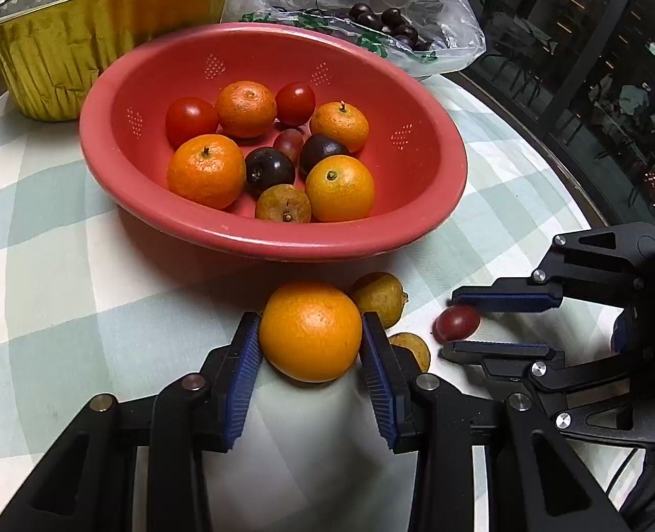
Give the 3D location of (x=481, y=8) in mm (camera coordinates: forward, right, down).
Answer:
(1733, 1343, -2089)

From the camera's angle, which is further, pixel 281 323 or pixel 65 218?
pixel 65 218

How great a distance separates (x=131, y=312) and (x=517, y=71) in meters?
2.95

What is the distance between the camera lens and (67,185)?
5.24 inches

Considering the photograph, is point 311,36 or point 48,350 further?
point 311,36

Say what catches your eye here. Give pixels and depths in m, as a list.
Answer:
- gold foil tray [79, 47]: 0.109 m
- red grape tomato [456, 324]: 0.144 m
- red colander bowl [427, 216]: 0.111 m

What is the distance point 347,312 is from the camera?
0.364 ft

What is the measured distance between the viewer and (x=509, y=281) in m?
0.15

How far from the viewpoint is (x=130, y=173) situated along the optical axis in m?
0.09

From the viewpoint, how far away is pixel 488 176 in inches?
10.02

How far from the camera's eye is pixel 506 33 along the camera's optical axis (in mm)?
1774

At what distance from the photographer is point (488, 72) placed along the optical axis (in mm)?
2052

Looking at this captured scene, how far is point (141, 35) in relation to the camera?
0.422 feet

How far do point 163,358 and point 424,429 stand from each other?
0.330 feet

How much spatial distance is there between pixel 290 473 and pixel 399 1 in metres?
0.45

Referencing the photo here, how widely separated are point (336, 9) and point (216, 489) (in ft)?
1.49

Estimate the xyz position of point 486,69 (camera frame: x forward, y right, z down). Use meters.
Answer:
(2.076, 1.408, -1.643)

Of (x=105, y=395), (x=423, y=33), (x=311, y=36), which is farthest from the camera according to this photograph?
(x=423, y=33)
